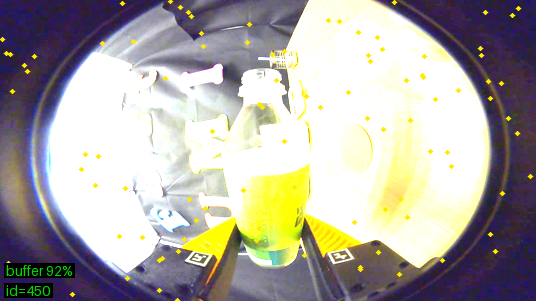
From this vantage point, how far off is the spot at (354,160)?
roughly 28.7 cm
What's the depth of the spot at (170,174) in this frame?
roughly 80.2 cm
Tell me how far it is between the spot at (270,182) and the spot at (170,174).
roughly 97.7 cm
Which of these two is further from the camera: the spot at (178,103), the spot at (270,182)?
the spot at (178,103)
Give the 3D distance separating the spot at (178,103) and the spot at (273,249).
roughly 91.6 cm
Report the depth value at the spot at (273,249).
roughly 9.8 cm
